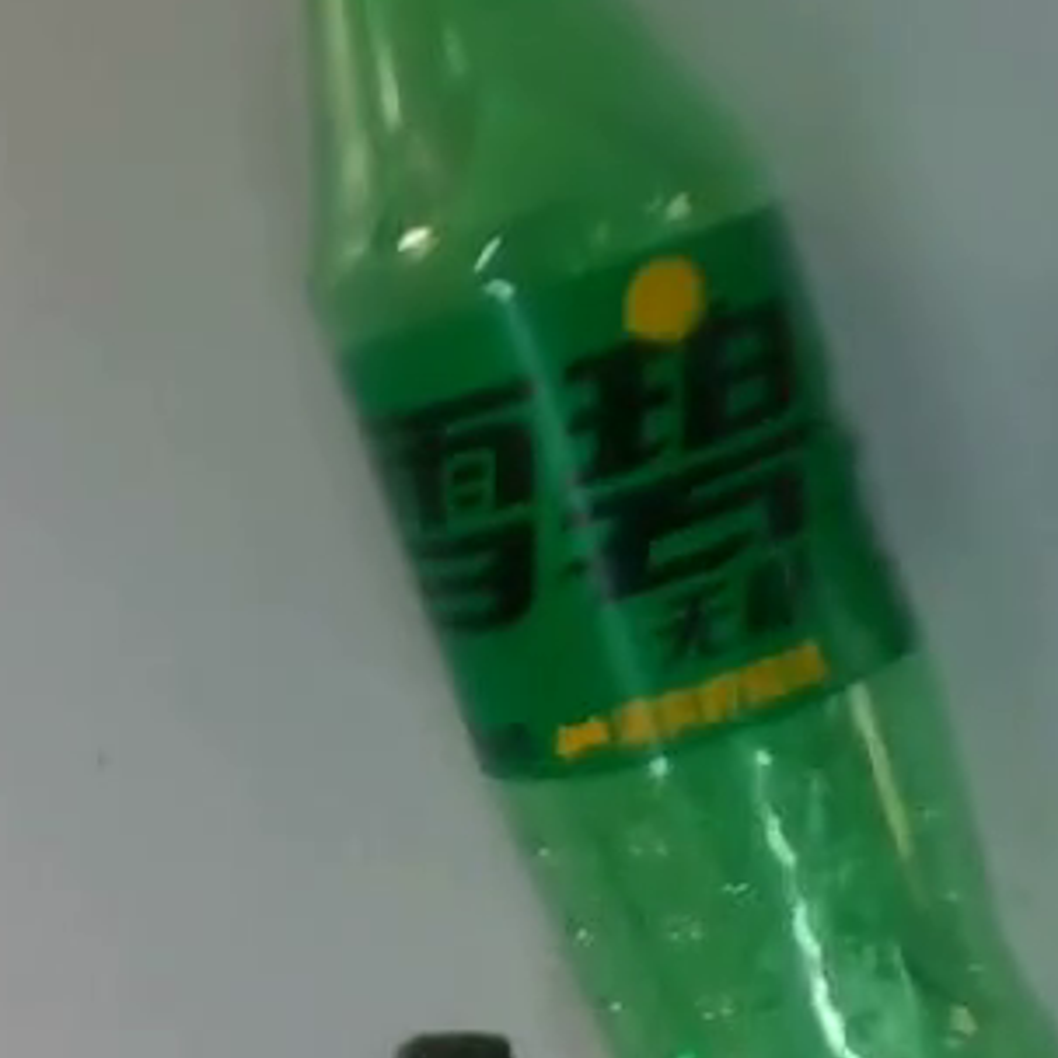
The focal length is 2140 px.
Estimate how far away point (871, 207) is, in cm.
30.9
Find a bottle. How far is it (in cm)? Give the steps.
Pixel: (553, 284)
Opposite edges: (431, 618), (855, 465)
Size in pixels = sqrt((855 - 431)^2 + (618 - 465)^2) = 451 px
True size: about 5.7 cm
Distance from the camera = focal length * true size / size in pixels = 2140 * 5.7 / 451 = 27.0 cm
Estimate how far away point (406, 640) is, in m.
0.308
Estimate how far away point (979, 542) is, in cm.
31.6
